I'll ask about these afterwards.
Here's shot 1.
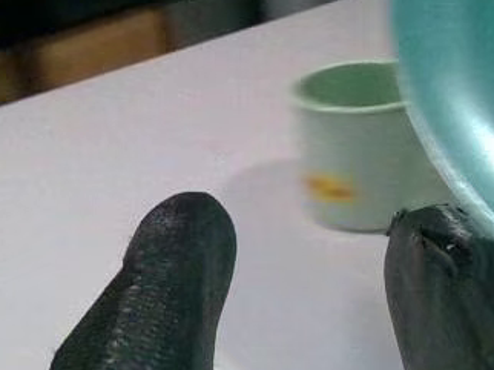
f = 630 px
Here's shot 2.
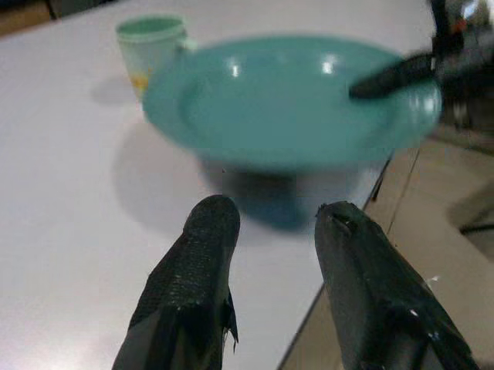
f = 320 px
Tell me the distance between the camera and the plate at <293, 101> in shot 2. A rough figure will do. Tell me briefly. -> 0.29 m.
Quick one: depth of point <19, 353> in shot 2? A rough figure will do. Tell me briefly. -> 0.18 m or so.
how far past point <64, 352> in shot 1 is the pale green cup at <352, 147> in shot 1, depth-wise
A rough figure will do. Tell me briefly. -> Looks like 0.30 m.
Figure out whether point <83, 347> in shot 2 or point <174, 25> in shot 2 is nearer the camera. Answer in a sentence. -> I'd say point <83, 347> in shot 2.
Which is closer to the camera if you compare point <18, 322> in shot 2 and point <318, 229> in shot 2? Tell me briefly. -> Closer: point <318, 229> in shot 2
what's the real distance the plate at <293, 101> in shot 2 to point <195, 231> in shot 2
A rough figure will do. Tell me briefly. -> roughly 0.24 m
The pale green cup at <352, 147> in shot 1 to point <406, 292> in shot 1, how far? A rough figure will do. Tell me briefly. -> Estimated: 0.27 m.
